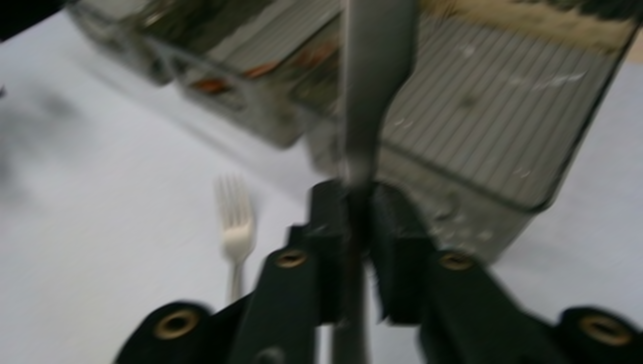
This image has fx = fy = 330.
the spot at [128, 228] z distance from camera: 26.4 cm.
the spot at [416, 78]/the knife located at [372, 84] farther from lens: The spot at [416, 78].
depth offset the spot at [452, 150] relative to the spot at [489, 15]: -7.6 cm.
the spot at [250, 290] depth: 22.1 cm.
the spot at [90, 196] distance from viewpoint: 28.9 cm.
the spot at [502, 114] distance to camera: 26.9 cm.
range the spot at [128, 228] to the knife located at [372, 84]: 25.1 cm.
